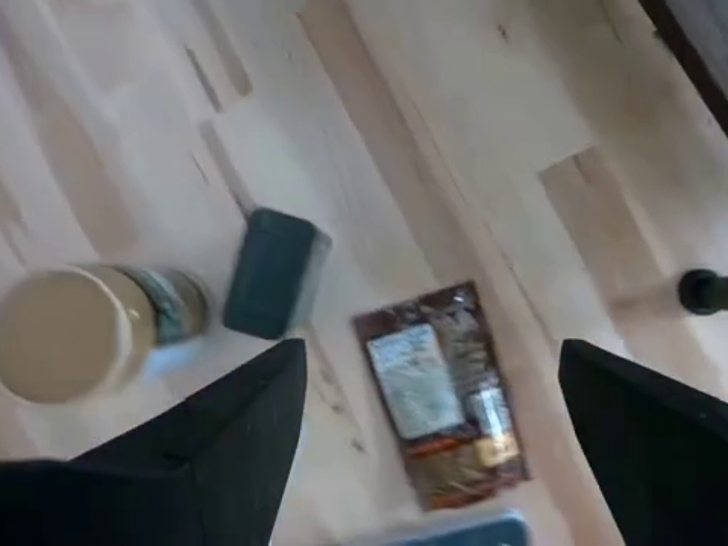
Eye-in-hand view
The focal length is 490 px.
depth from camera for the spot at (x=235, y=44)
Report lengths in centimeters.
About 31.0 cm.

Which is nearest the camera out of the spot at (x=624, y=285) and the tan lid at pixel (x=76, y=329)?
The tan lid at pixel (x=76, y=329).

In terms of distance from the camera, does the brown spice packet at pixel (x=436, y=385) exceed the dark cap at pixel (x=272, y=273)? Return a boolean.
True

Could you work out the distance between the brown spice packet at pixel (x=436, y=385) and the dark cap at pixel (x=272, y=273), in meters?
I get 0.137 m.

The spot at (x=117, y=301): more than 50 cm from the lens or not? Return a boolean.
False

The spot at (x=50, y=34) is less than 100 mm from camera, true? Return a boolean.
False

